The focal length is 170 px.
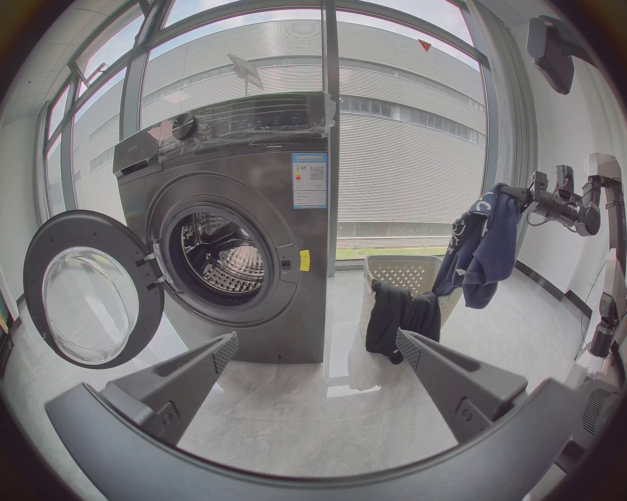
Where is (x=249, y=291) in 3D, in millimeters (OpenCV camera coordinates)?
(-207, 135, 523)

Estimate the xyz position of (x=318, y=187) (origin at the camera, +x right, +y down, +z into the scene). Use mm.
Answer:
(12, -125, 325)

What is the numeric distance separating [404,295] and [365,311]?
25.3 centimetres

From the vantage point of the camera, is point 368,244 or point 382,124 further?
point 368,244

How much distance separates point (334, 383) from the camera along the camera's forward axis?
20.78 inches

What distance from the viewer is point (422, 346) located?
69mm

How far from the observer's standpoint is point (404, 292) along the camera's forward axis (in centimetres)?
47.1

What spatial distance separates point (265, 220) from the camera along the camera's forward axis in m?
0.360

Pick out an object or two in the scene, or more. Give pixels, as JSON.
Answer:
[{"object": "steel drum", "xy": [222, 257]}]

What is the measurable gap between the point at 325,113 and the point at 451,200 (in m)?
1.457

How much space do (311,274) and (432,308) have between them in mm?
420

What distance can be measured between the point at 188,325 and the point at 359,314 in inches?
30.97

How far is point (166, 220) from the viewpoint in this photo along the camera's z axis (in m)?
0.348

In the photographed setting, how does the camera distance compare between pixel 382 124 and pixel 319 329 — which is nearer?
pixel 319 329

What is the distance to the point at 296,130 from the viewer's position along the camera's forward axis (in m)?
0.270

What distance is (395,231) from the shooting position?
4.109 ft

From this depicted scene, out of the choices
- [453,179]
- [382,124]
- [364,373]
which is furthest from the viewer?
[453,179]

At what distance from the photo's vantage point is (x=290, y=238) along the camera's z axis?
37.5cm
